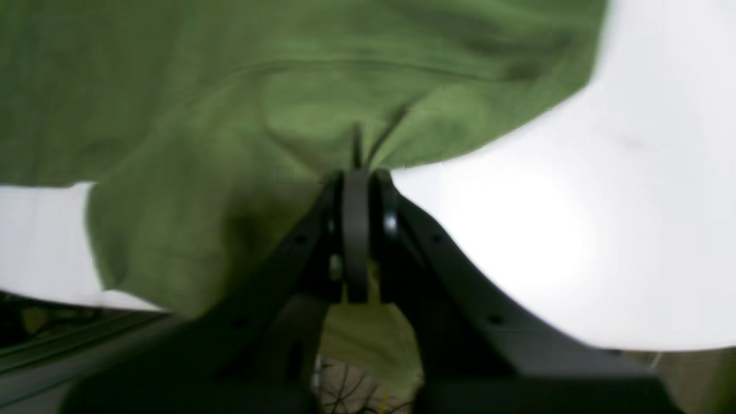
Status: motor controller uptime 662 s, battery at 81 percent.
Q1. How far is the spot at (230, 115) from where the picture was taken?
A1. 153 mm

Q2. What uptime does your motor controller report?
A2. The motor controller reports an uptime of 662 s.

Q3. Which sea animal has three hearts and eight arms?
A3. An octopus

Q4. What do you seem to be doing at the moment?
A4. Handling or folding green fabric

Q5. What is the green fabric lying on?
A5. A white surface

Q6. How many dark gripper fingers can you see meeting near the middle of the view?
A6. Two

